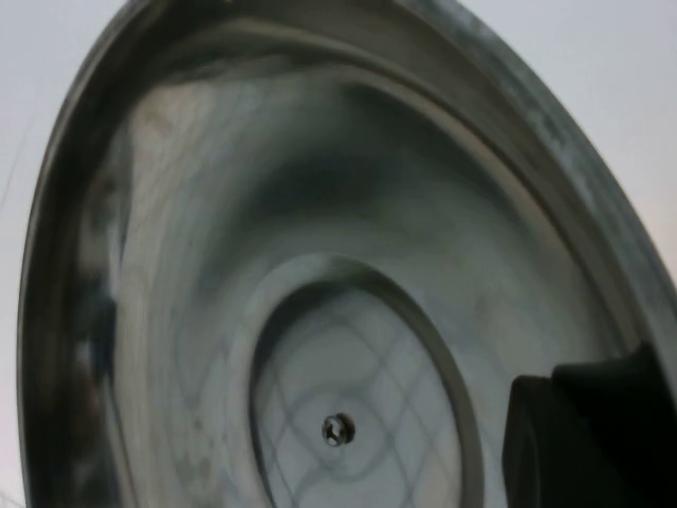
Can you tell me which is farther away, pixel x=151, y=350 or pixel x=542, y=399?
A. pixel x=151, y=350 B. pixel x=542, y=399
A
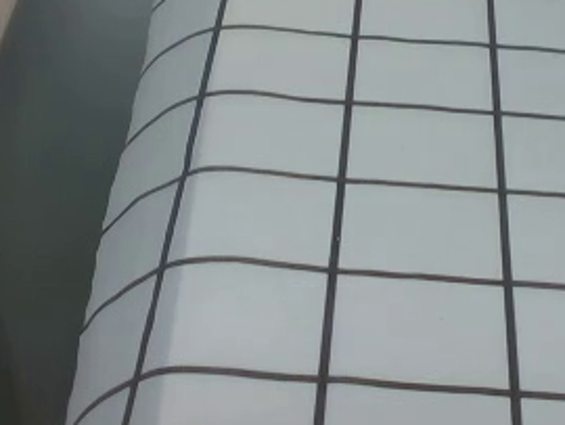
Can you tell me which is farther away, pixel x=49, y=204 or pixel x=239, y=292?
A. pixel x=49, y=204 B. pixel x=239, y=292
A
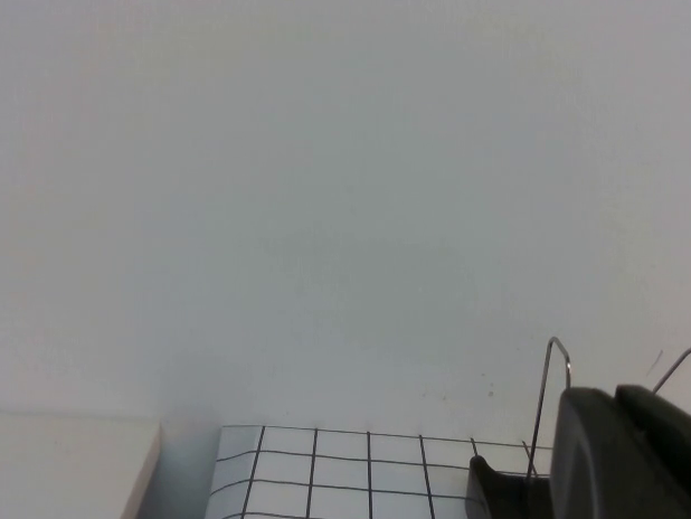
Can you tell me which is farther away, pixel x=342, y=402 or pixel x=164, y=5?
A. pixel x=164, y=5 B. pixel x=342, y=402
B
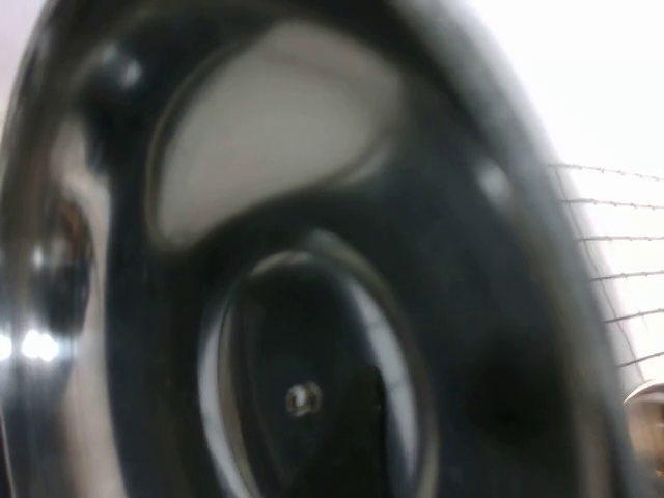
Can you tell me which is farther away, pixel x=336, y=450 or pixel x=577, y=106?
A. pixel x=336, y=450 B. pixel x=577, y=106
B
